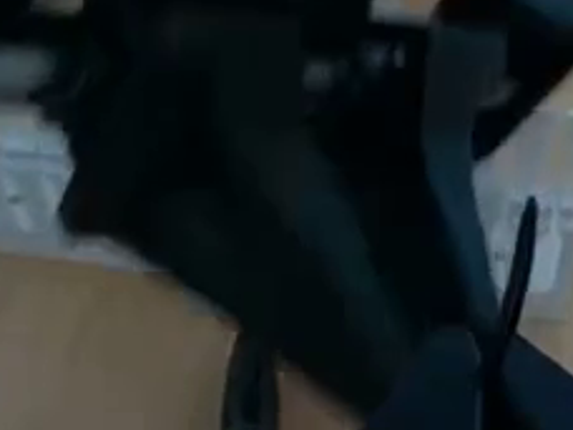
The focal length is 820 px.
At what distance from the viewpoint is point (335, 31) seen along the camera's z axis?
174 mm

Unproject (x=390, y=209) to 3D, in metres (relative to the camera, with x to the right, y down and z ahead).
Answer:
(0.021, -0.001, 0.166)

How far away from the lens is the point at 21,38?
143mm

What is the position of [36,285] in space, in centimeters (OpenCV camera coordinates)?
(-8.1, 2.3, 28.3)

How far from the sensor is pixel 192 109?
0.147 metres

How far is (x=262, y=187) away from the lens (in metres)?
0.148

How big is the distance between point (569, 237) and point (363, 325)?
4.83 inches

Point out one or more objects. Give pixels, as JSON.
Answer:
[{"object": "ziptie", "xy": [516, 262]}]

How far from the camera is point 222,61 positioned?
0.145 m

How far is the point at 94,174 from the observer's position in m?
0.162

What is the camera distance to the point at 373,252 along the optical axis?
153mm

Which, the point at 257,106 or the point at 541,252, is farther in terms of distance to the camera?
the point at 541,252

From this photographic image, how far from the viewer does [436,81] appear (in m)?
0.173

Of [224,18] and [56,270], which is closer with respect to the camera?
[224,18]

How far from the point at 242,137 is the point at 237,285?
3.0 centimetres

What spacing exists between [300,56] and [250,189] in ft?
0.087

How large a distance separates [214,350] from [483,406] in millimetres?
177
